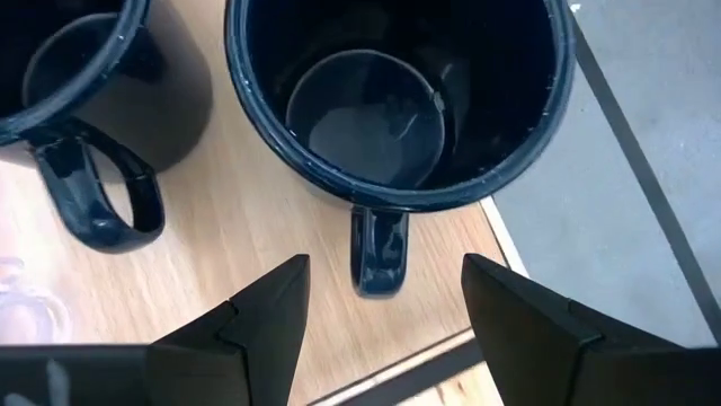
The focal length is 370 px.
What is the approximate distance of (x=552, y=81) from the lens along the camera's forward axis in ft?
0.361

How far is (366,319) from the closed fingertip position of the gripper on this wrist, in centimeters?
8.4

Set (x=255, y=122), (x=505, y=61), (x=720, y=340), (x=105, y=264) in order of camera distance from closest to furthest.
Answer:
(x=255, y=122), (x=505, y=61), (x=105, y=264), (x=720, y=340)

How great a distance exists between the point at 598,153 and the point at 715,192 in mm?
480

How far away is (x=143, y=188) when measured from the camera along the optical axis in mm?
160

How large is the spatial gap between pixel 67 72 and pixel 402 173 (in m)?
0.167

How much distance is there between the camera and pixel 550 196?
122.0 cm

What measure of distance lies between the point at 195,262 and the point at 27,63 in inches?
4.81

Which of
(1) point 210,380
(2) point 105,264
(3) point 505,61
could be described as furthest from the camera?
(2) point 105,264

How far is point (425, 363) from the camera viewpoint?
0.181 metres

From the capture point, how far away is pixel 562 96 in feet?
0.356

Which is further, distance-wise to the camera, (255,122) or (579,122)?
(579,122)

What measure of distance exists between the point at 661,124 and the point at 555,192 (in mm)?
507

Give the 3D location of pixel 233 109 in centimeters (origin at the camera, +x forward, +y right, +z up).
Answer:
(18.7, -6.4, 4.8)

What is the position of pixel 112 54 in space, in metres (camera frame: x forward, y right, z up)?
(0.096, -0.065, 0.040)

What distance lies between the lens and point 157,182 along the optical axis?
0.549 feet

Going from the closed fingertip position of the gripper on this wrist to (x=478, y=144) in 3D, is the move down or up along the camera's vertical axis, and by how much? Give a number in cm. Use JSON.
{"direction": "up", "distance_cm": 4.1}

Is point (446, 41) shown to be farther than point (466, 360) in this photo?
No

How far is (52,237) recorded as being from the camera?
17.0 centimetres

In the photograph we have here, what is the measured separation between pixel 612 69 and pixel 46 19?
1609mm

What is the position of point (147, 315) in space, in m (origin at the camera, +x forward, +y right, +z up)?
(0.171, -0.100, -0.052)

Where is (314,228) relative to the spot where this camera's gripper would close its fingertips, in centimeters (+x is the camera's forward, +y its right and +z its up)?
(7.6, -3.3, 0.6)

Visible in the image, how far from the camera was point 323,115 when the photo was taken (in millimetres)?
167

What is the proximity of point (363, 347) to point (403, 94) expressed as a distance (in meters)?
0.124

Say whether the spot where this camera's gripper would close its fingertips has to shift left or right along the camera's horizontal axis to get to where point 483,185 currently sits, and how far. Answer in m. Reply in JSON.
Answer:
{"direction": "right", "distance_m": 0.025}

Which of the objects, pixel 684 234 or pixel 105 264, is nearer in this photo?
pixel 105 264

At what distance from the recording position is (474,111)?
148 mm
